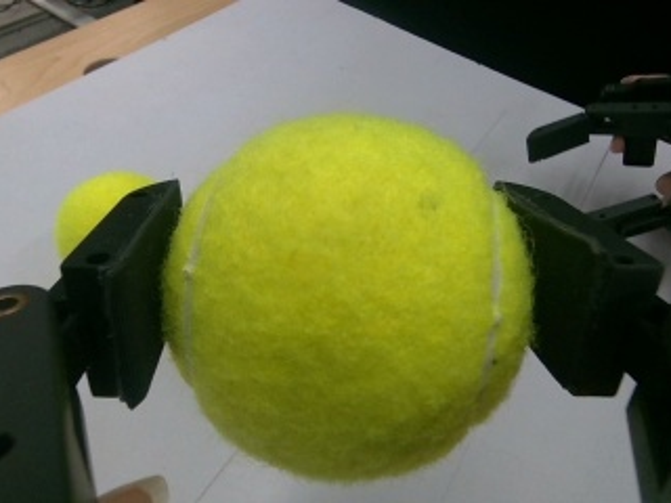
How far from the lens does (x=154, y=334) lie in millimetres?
88

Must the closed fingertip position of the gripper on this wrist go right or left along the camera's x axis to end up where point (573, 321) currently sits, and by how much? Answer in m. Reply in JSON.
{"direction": "right", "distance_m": 0.046}

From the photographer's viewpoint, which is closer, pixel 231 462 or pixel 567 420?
pixel 231 462

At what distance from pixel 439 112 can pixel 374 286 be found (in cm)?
37.9

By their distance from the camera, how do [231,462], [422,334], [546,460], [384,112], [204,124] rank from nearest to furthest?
[422,334] → [231,462] → [546,460] → [204,124] → [384,112]

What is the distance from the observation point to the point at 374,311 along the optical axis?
0.072m

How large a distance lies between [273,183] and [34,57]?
1.533 ft

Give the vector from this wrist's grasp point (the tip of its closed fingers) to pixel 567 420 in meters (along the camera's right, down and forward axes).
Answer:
(0.129, 0.098, 0.150)

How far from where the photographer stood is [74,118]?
1.110ft

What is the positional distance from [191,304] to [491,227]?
0.055 m

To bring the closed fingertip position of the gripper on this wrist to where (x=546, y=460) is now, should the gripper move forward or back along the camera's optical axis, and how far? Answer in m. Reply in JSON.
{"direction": "forward", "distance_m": 0.134}

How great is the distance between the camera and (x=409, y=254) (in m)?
0.074

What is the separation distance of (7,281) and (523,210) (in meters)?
0.273

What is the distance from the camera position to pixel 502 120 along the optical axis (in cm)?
42.2

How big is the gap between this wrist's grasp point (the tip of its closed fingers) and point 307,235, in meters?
0.035

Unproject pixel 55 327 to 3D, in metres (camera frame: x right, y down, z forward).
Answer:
(-0.043, 0.012, 0.067)

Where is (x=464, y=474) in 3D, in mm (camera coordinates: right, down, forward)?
(64, 111, 230)

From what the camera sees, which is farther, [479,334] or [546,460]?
[546,460]

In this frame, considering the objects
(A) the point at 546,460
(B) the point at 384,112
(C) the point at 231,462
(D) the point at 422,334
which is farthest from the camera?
(B) the point at 384,112

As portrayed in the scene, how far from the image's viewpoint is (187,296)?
0.262ft

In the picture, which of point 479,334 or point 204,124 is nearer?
point 479,334

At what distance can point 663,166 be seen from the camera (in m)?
0.412

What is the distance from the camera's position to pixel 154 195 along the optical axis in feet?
0.321

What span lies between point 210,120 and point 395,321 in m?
0.330

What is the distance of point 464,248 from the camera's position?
7.8 centimetres

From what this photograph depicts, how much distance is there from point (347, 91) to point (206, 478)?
33.4 cm

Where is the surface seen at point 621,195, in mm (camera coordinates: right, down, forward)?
(232, -45, 383)
